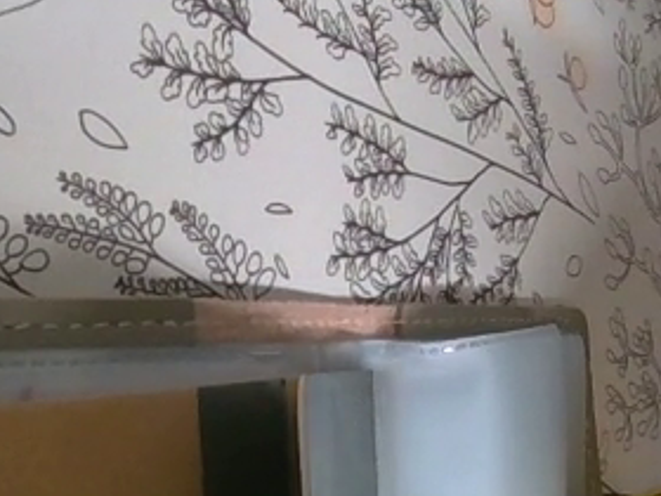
Q: Could you estimate how far the spot at x=312, y=114 is from the camera (cm)? A rough figure will do. Format: JSON
A: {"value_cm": 14}
Q: In this photo, does the spot at x=504, y=393 lie less than 30 centimeters from the point the shot was taken from? Format: JSON
A: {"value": true}
Q: closer one? the spot at x=149, y=27 / the spot at x=395, y=268
Format: JSON
A: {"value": "spot at x=149, y=27"}
Q: How far from the camera would you say the spot at x=416, y=15 is (cm)? A rough figure will do. Format: JSON
A: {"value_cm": 16}
Q: How far from the camera would you say the spot at x=433, y=211 is (cm)? A rough figure will do. Format: JSON
A: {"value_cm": 16}
Q: At what distance from the camera does the spot at x=468, y=242 appear (cm)? A rough figure will do. Format: JSON
A: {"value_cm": 16}
Q: Length of the straight line joining the spot at x=468, y=242 and the spot at x=433, y=211 (cm)? A rough figure will do. Format: JSON
A: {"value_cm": 1}
